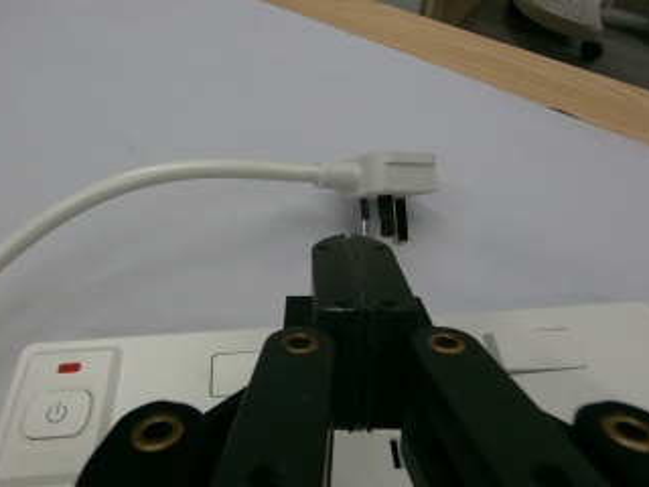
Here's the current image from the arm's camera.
> Viewing this photo upside down, on which side of the power strip does the power button seen at 57,410 appear: right or left?
Right
> If the power button seen at 57,410 and the power strip swapped places, on which side of the power strip would the power button seen at 57,410 then be in the image, left or right?
Right
